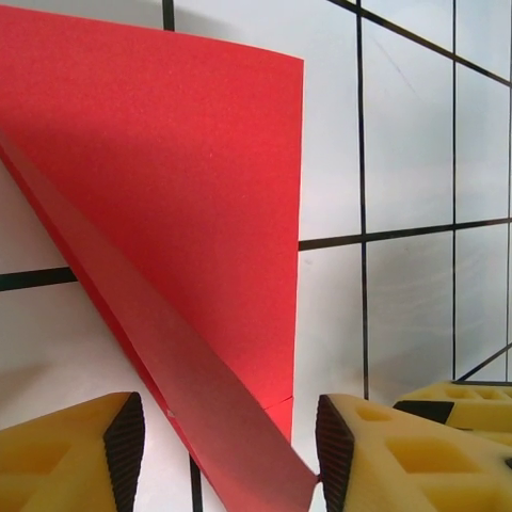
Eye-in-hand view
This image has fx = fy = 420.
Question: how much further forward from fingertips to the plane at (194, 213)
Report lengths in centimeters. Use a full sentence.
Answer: The gripper's remaining advance to be level with the plane is 5.1cm.

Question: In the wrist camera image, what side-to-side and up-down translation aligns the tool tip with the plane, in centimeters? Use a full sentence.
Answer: To line the gripper up with the plane, it should move 1.1cm to the left and 2.8cm up.

